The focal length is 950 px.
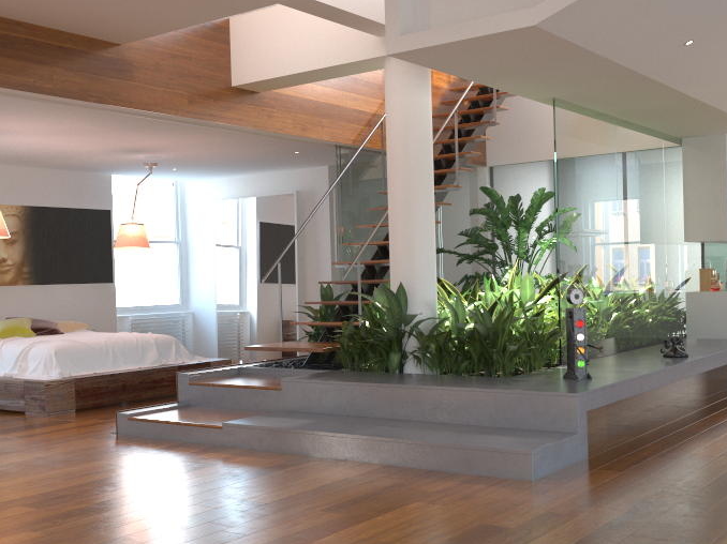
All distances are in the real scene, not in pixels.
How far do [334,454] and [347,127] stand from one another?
13.4ft

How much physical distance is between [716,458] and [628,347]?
273cm

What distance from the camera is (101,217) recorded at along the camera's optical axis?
10.8m

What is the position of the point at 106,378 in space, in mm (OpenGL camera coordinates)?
(-2185, -908, -7961)

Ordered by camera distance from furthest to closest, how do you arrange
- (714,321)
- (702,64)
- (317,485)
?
(714,321)
(702,64)
(317,485)

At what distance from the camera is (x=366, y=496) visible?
177 inches

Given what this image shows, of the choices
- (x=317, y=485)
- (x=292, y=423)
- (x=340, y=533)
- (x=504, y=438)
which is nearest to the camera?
(x=340, y=533)

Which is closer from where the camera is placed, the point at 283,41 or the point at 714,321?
the point at 283,41

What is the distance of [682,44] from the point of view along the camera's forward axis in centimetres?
583

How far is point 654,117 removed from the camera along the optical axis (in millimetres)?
7883

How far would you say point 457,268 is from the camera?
1061cm

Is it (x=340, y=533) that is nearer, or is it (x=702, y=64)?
(x=340, y=533)

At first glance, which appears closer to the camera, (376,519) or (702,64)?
(376,519)

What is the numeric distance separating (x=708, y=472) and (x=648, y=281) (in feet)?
12.0

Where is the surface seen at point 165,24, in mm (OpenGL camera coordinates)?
(-1270, 1592, -6082)

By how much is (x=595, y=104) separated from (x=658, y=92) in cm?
51

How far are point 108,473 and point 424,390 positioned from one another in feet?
6.31

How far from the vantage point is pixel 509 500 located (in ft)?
14.3

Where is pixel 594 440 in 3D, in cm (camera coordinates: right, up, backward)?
(141, -103, -587)

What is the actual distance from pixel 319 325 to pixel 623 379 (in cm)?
267

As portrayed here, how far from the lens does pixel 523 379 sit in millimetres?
5993

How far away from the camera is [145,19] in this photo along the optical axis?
5.96 meters

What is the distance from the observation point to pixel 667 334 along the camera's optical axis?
345 inches
